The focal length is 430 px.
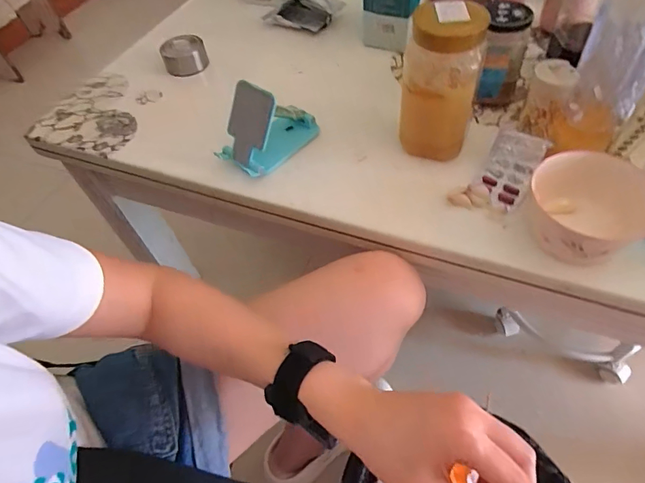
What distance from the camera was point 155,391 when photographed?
1.333ft

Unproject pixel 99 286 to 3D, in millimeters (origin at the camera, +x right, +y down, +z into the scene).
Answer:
(-153, 31, 298)

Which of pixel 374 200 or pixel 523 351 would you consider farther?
pixel 523 351

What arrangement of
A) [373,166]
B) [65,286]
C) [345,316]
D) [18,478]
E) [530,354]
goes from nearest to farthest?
[18,478] → [65,286] → [345,316] → [373,166] → [530,354]

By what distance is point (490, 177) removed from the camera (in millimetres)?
486

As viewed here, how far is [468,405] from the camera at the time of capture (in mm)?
262

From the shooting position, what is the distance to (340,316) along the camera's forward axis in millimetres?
405

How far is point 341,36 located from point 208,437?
63.2 centimetres

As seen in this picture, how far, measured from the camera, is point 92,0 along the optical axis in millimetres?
1871

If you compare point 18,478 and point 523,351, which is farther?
point 523,351

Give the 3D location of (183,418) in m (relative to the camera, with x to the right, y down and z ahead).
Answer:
(-0.134, 0.172, 0.418)

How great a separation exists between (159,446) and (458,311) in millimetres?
676

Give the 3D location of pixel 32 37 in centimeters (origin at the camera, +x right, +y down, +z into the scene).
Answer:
(-118.7, -83.8, 178.5)

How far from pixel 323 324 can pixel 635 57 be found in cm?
35.5

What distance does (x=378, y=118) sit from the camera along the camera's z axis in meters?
0.570

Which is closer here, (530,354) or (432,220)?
(432,220)

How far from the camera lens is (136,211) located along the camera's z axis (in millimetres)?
766

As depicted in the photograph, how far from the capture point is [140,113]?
2.084 feet

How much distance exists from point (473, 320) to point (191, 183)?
64.2 centimetres

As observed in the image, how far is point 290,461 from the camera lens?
0.708 m

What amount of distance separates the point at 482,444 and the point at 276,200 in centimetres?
34.1

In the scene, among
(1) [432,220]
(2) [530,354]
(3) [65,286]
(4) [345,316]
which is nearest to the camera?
(3) [65,286]

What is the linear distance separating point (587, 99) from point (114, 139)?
1.888ft
